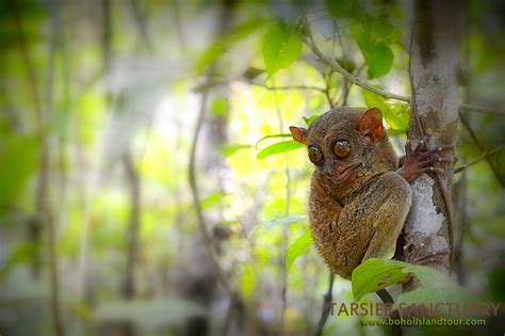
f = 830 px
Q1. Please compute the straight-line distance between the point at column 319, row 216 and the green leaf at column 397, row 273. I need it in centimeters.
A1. 14.4

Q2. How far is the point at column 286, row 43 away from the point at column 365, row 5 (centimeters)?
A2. 6.7

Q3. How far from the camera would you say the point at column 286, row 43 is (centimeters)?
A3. 62.4

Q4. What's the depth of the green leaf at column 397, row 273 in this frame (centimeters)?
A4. 53.4

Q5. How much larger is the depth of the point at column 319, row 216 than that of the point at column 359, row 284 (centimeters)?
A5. 13.1

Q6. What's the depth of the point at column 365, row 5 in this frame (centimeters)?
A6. 62.6

